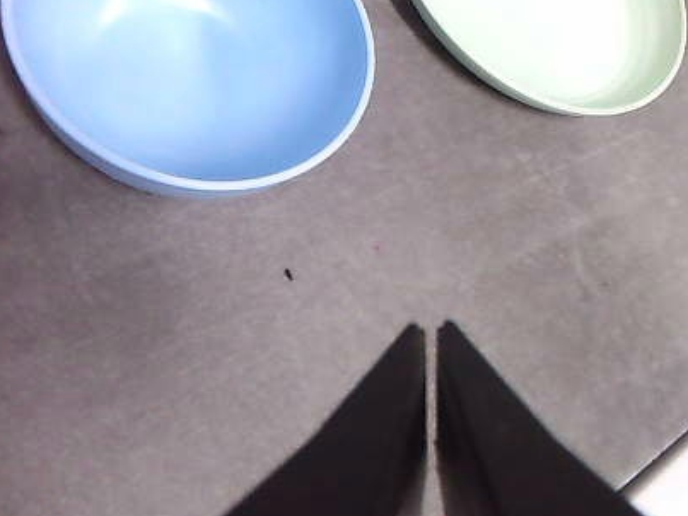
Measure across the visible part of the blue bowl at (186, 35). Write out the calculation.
Real span ≈ 13.6 cm
Edge pixels: (4, 35), (371, 35)
Span in the image = 371 - 4 = 367 px
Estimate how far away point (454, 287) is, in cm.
36.2
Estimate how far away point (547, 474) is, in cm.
7.9
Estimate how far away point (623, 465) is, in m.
0.365
